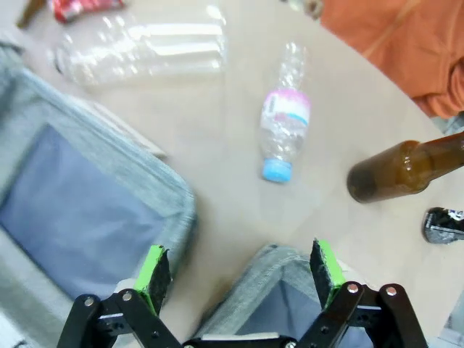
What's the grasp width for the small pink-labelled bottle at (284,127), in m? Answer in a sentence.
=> The small pink-labelled bottle at (284,127) is approximately 0.054 meters in width.
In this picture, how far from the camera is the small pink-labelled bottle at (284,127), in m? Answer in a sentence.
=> The small pink-labelled bottle at (284,127) sits 0.279 meters from the camera.
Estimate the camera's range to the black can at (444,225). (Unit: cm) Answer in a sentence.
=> In this image, the depth of the black can at (444,225) is roughly 28.0 centimeters.
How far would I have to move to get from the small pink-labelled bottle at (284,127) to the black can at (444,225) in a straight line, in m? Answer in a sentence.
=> The black can at (444,225) lies at a distance from the small pink-labelled bottle at (284,127) of about 0.269 meters.
